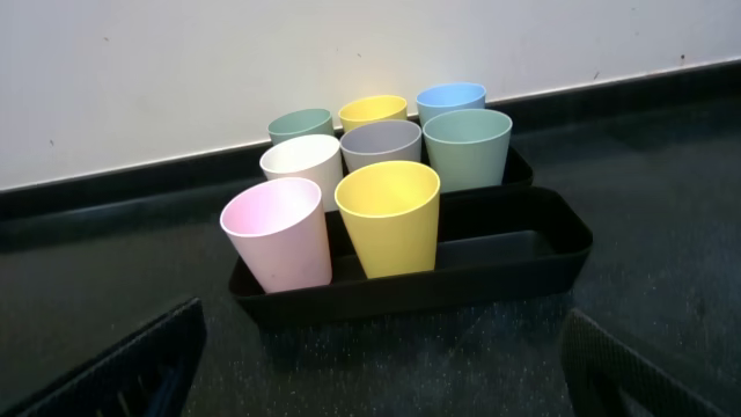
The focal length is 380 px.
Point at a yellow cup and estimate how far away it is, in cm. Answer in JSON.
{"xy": [387, 195], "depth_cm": 29.9}
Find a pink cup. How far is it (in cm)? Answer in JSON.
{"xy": [281, 206], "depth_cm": 30.0}
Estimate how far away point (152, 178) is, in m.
0.492
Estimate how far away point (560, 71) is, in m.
0.452
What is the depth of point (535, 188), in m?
0.303
